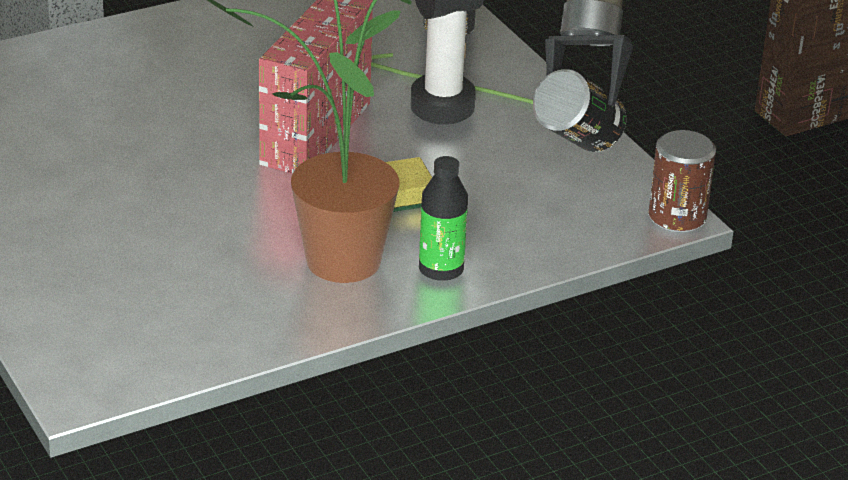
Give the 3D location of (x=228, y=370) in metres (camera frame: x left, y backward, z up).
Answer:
(0.223, -2.527, -0.149)

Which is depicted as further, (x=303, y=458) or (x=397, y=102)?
(x=303, y=458)

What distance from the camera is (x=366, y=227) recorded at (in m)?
2.613

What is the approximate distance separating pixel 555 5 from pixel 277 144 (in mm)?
2405

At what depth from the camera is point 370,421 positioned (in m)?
3.915

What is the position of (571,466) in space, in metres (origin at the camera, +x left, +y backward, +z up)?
(-0.256, -3.838, -0.392)

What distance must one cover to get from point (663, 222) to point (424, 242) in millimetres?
323

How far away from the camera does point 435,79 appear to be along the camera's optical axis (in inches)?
116.05

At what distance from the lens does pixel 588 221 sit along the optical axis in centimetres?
279.6

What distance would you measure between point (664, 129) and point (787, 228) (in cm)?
41.6

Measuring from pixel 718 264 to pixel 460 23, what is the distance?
1.568 metres

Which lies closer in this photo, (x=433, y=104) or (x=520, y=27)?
(x=433, y=104)

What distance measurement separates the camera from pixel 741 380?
404.9cm

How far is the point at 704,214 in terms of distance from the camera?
278.3 centimetres

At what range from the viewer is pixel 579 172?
9.471ft

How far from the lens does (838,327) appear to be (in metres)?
4.190
